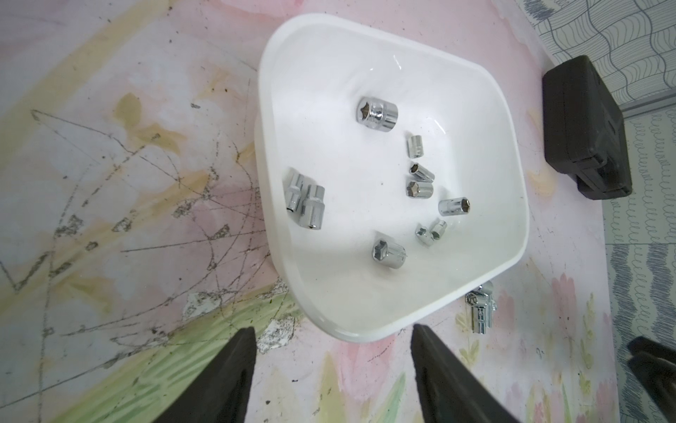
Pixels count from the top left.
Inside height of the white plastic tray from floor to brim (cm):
6.1
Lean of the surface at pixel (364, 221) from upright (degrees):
89
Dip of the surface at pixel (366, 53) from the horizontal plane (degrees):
86
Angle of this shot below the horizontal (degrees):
59
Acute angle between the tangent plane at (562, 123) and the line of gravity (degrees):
0
